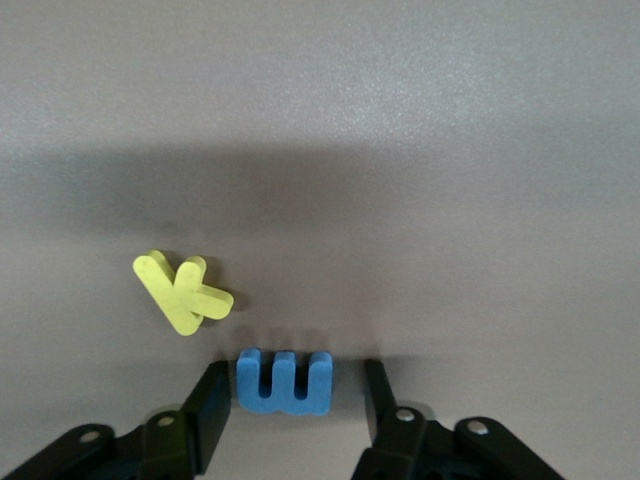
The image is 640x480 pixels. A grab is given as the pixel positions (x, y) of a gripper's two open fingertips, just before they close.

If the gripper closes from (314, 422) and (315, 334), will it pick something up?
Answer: Yes

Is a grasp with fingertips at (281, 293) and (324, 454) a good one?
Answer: Yes

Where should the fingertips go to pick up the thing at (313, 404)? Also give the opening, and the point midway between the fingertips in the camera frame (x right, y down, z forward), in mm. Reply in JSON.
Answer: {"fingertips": [[285, 428], [286, 325]], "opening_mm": 46, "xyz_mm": [-14, 54, 150]}

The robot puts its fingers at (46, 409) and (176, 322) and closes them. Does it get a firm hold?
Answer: No

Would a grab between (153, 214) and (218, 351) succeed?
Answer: Yes

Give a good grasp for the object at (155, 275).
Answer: [[137, 311], [235, 251]]

